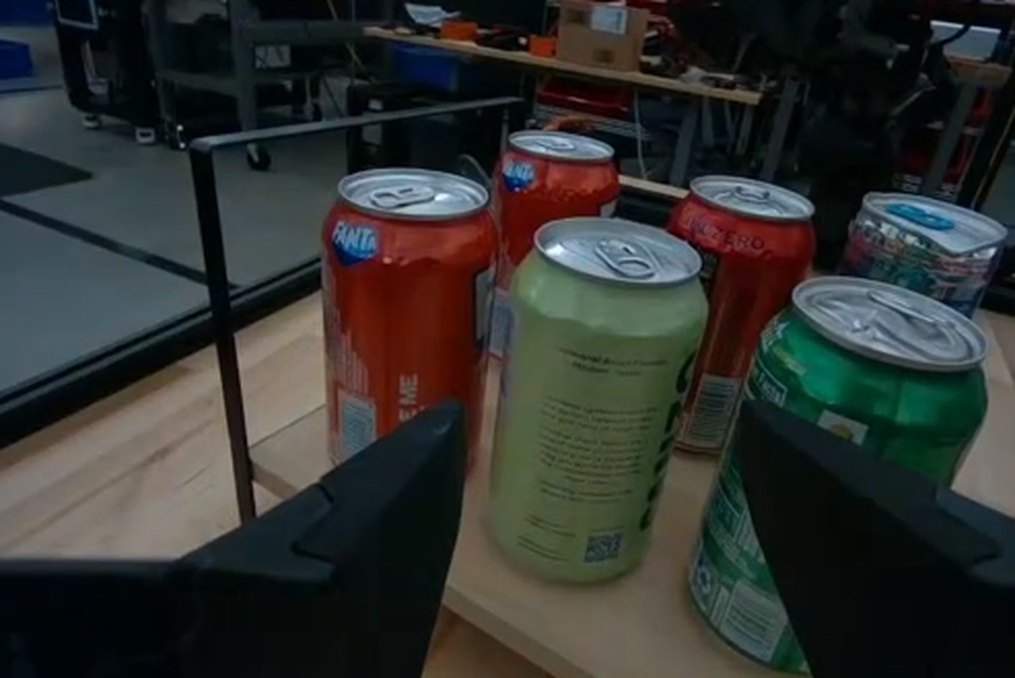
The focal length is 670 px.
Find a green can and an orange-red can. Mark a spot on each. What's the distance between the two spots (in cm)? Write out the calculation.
Green can: pixel (610, 308), depth ≈ 19.7 cm
Orange-red can: pixel (408, 225), depth ≈ 22.6 cm
Offset across the image ≈ 7.2 cm
Depth offset = 22.6 - 19.7 = 2.9 cm
Straight-line distance = sqrt(offset across the image^2 + depth offset^2) = sqrt(7.2^2 + 2.9^2) = 7.8 cm
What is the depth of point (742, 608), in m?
0.219
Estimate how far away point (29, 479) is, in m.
0.317
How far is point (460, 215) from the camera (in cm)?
23.3
